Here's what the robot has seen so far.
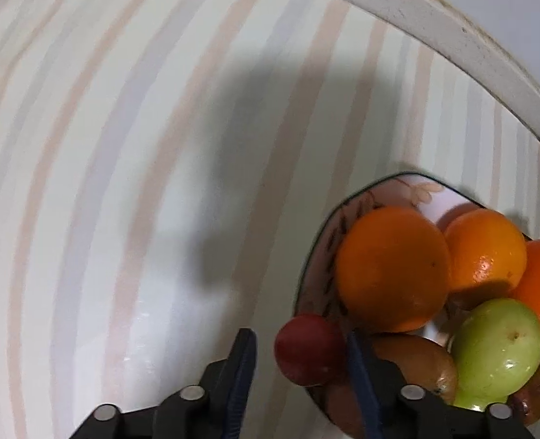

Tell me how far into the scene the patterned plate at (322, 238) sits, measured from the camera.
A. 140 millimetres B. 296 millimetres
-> A
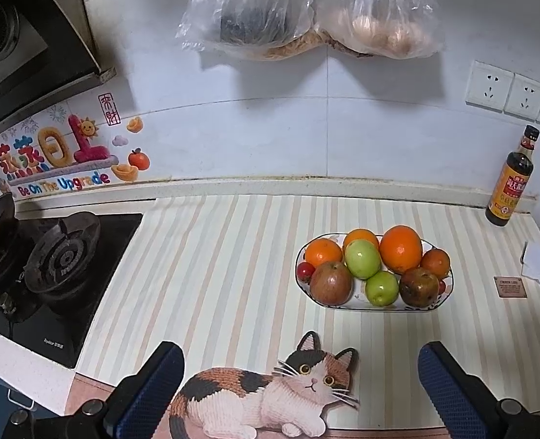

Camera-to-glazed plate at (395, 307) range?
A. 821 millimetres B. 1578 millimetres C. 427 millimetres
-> C
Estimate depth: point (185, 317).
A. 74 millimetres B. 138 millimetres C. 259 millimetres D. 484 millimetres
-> D
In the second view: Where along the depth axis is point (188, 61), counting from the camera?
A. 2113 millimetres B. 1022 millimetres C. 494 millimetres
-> C
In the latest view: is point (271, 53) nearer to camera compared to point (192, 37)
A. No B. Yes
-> A
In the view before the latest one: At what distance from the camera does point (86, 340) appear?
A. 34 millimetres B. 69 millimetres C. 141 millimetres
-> C
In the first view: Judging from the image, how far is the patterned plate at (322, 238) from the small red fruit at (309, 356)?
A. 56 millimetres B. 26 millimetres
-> A
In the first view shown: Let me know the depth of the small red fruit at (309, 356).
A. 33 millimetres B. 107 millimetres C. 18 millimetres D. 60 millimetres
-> B
